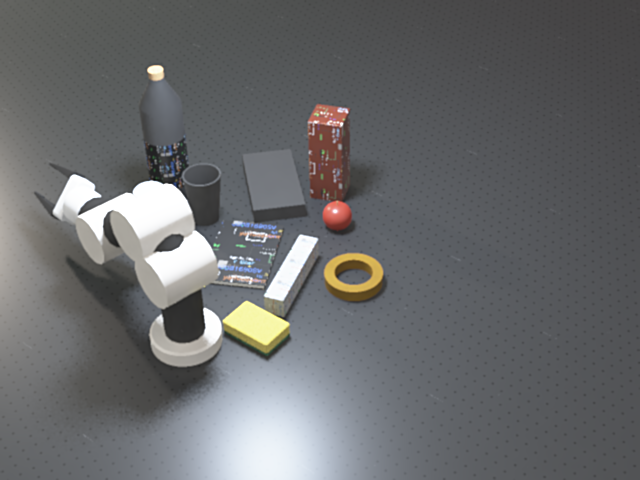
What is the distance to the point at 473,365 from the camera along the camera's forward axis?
75.29 inches

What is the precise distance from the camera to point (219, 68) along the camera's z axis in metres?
2.74

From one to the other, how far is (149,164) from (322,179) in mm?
369

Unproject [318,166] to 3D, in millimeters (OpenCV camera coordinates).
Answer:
(-3, -156, 2247)

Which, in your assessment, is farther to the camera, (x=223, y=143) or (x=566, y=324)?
(x=223, y=143)

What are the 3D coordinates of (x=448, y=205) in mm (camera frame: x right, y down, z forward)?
(276, -74, 2278)

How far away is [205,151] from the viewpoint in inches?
96.60

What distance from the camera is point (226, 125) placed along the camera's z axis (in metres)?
2.54

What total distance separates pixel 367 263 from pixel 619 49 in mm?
1112

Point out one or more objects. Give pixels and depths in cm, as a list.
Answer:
- cup (203,192): 217.1 cm

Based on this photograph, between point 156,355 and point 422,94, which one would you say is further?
point 422,94

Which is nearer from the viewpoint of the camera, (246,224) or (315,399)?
(315,399)

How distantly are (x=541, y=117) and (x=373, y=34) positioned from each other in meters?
0.57

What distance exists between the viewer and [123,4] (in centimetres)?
303.3

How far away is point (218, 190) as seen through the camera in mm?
2196

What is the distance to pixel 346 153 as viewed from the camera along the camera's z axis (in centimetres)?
225.5

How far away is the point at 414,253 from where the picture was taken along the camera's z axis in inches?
84.91

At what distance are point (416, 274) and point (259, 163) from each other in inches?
18.62
